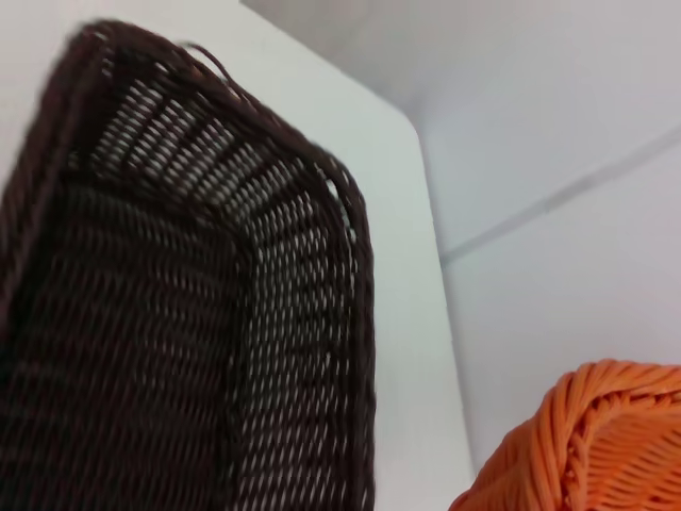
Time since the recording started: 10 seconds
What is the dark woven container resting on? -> A smooth white surface
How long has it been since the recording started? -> It has been 10 seconds since the recording started.
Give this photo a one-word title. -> Baskets
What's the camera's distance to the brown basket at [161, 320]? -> 38.3 cm
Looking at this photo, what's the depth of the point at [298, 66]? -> 61.3 cm
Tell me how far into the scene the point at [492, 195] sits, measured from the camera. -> 66.5 cm
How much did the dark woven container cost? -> The photo doesn't show its price, so I can't tell.
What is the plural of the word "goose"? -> The plural of "goose" is "geese".
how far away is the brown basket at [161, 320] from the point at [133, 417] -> 6.0 cm
